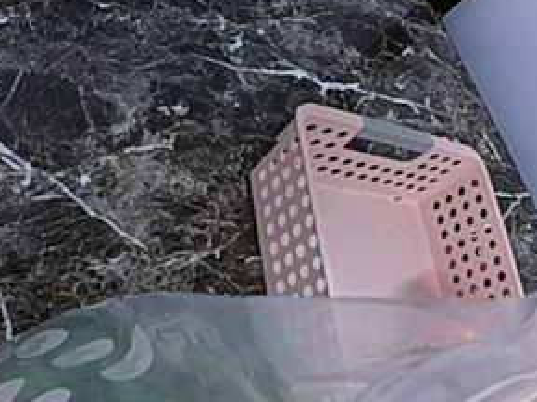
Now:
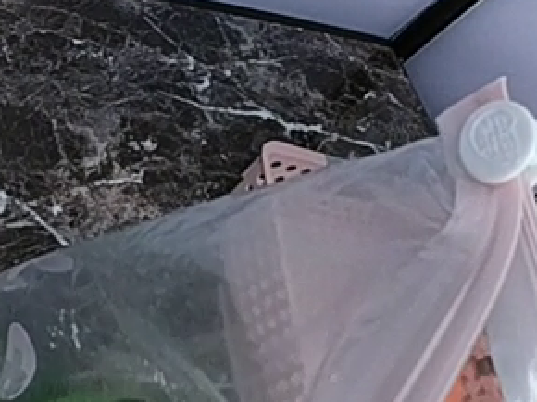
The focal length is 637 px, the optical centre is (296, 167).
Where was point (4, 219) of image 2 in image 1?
[30, 192]
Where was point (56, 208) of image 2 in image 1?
[84, 178]
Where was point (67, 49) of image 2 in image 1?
[93, 13]
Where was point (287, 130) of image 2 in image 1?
[323, 89]
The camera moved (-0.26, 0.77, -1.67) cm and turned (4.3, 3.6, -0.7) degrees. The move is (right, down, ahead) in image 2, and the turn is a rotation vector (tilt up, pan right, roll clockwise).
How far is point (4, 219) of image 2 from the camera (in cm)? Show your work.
Same point in image 1: (30, 192)
Lens distortion: too large to triangulate
Depth ≈ 38.9 cm
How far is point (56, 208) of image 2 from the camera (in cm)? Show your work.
Same point in image 1: (84, 178)
Lens distortion: too large to triangulate
Depth ≈ 42.0 cm
